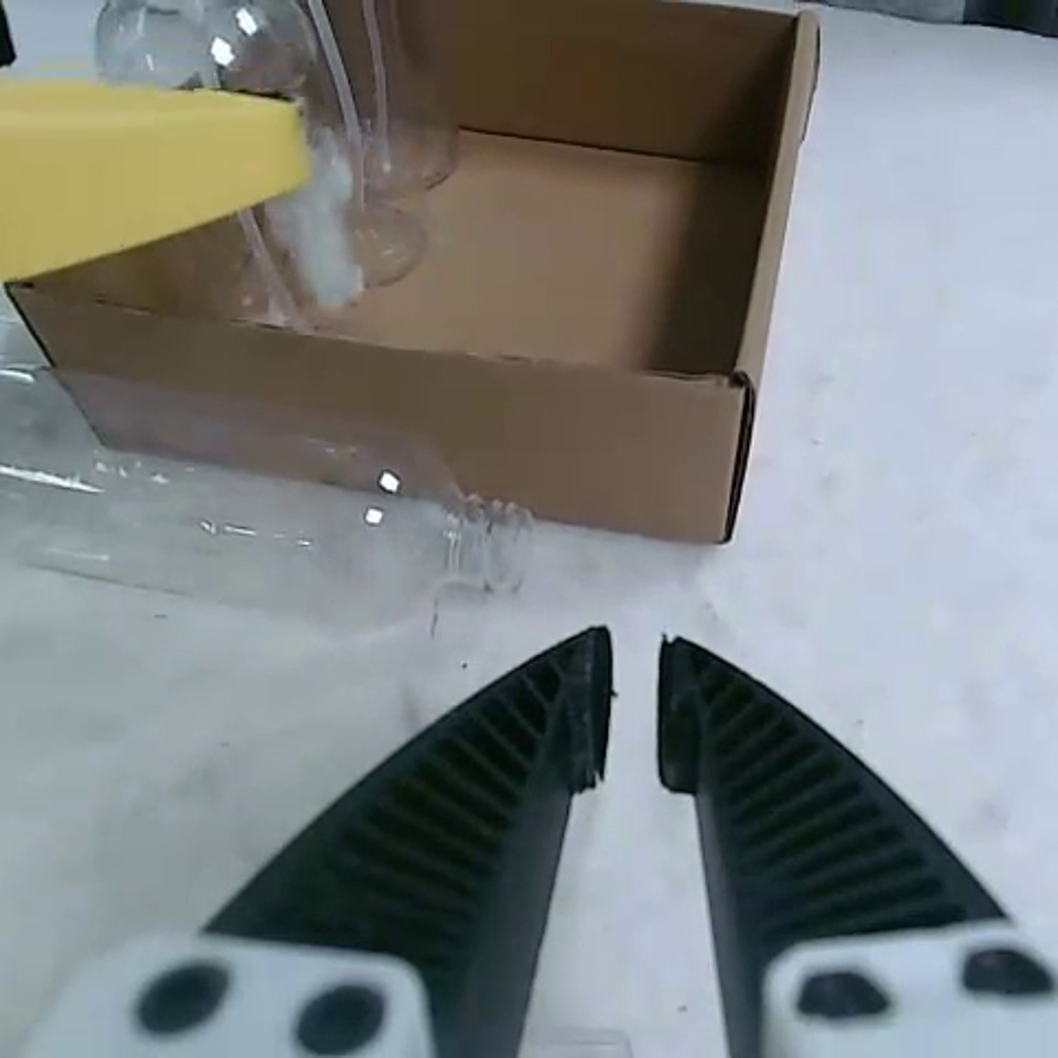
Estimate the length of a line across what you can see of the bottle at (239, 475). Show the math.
True size ≈ 4.4 cm
Edge pixels: (216, 601), (253, 404)
Size in pixels = √((253 - 216)² + (601 - 404)²) = 200 px
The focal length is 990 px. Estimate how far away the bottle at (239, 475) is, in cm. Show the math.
Distance from the camera = focal length · true size / size in pixels = 990 · 4.4 / 200 = 21.8 cm
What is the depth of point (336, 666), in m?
0.208
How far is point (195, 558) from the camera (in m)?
0.222
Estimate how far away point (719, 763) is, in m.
0.111
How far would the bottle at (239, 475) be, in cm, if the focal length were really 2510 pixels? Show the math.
Distance from the camera = focal length · true size / size in pixels = 2510 · 4.4 / 200 = 55.2 cm
